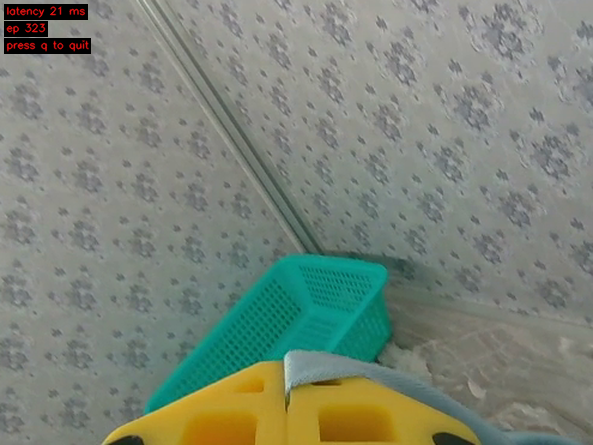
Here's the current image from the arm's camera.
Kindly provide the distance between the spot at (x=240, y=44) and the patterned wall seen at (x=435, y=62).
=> Approximately 30.1 centimetres.
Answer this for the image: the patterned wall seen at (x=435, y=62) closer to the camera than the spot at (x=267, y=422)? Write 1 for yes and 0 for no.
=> 0
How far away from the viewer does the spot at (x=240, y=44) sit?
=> Approximately 64.8 centimetres.
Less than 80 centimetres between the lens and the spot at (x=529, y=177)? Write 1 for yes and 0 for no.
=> 1
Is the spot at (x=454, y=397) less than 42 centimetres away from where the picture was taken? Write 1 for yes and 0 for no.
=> 0
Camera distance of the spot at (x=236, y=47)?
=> Approximately 65.7 centimetres.
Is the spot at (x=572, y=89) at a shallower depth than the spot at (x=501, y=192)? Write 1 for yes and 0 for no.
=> 1
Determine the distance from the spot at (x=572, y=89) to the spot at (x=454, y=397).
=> Approximately 36.5 centimetres.
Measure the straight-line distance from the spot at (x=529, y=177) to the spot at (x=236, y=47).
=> Approximately 42.1 centimetres.
